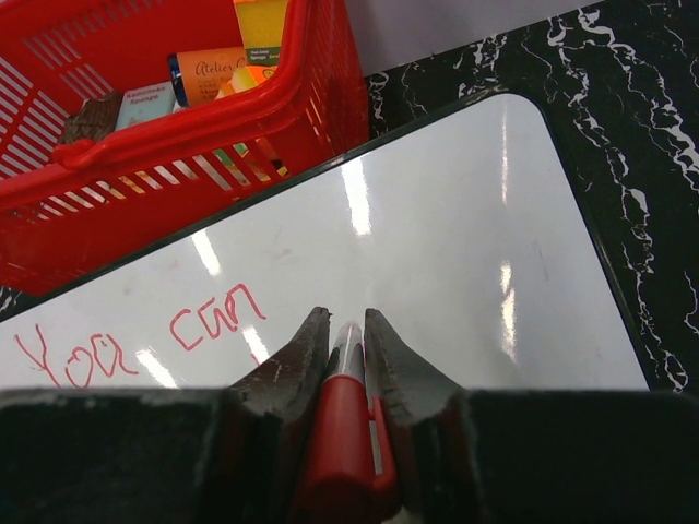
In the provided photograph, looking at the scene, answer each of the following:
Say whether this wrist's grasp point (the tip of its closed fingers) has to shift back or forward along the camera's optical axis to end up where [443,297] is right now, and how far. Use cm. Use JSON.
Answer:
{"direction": "forward", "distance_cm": 8.6}

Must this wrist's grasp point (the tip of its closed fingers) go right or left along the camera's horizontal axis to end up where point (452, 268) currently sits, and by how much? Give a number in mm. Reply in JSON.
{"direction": "right", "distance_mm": 55}

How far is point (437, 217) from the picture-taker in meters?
0.232

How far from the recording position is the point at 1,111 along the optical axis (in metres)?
0.491

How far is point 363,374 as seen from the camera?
11.2 cm

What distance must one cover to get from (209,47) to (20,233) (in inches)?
11.56

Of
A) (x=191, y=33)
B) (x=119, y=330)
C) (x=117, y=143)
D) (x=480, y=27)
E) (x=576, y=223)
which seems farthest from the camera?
(x=480, y=27)

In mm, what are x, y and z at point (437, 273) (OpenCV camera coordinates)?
(46, 4, 234)

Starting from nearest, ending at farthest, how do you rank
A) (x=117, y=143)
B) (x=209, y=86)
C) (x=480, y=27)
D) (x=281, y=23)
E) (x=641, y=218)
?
1. (x=117, y=143)
2. (x=641, y=218)
3. (x=281, y=23)
4. (x=209, y=86)
5. (x=480, y=27)

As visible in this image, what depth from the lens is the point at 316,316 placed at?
0.137 metres

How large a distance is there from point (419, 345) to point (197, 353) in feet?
0.448

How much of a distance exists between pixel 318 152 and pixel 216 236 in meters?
0.086

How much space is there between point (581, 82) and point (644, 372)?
1.150ft

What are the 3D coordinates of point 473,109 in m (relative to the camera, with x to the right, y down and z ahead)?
(0.063, -0.083, 0.225)

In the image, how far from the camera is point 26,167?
50.5cm

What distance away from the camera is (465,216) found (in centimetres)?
23.0

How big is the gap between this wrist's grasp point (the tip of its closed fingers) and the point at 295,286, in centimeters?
10.5

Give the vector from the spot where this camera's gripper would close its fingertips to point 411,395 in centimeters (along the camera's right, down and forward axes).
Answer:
(1.2, 0.3, -7.4)

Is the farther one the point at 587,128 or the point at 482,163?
the point at 587,128

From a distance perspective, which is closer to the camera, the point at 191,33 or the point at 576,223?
the point at 576,223

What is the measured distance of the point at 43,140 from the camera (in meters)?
0.529

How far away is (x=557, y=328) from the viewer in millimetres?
226

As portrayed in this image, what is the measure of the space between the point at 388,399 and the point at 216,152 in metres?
0.244

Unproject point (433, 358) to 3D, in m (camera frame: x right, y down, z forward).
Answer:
(0.044, 0.051, 0.239)

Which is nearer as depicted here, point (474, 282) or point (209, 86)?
point (474, 282)

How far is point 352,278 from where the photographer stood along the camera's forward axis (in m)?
0.243

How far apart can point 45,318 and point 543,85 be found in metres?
0.508
